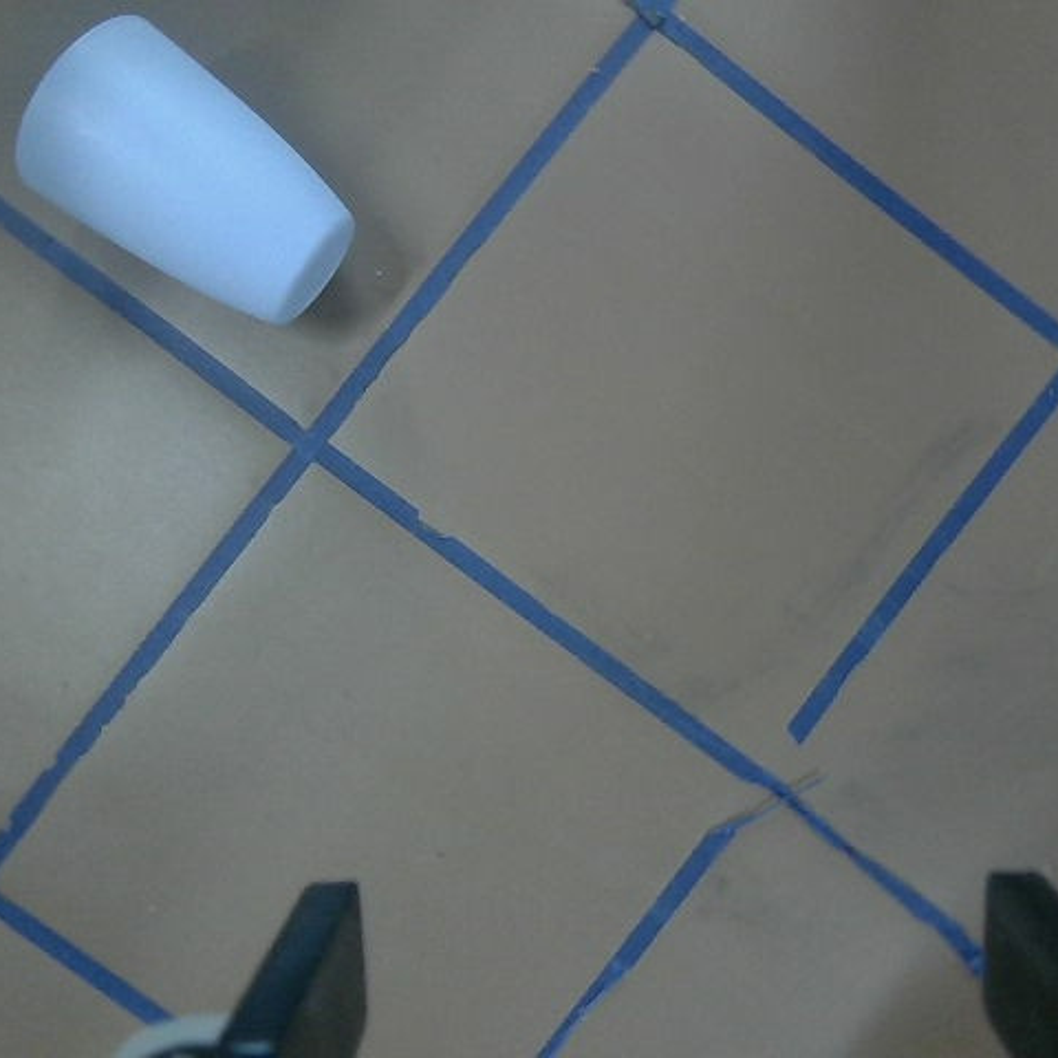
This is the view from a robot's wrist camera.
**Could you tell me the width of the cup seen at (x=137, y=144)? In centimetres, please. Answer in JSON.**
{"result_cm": 7.1}

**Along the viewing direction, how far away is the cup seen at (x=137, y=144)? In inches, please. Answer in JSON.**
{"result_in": 14.5}

